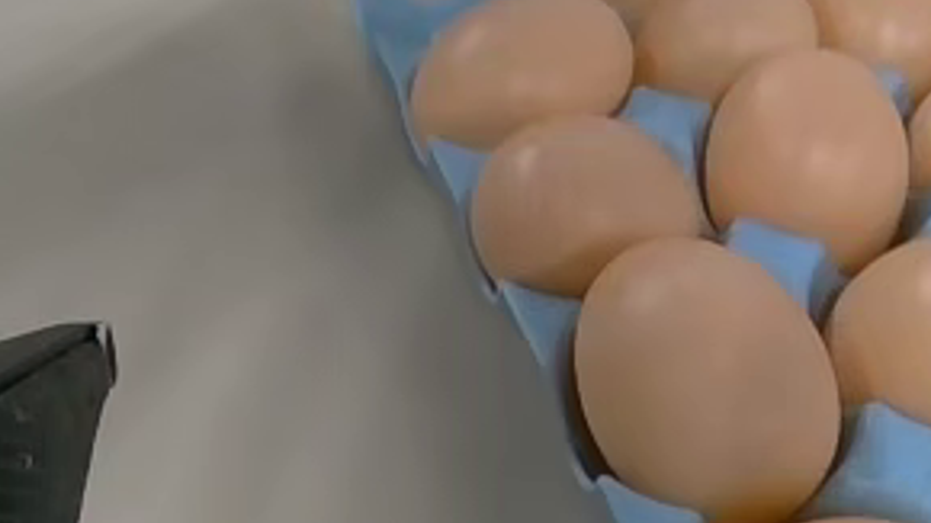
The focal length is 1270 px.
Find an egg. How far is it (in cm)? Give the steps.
Pixel: (707, 393)
Edges: (580, 325), (838, 439)
Apparent size = sqrt((838 - 580)^2 + (439 - 325)^2) = 282 px
Physical size ≈ 4.7 cm
Distance = focal length * physical size / apparent size = 1270 * 4.7 / 282 = 21.2 cm
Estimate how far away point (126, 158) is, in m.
0.319
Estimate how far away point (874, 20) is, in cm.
30.6
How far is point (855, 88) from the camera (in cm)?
26.6
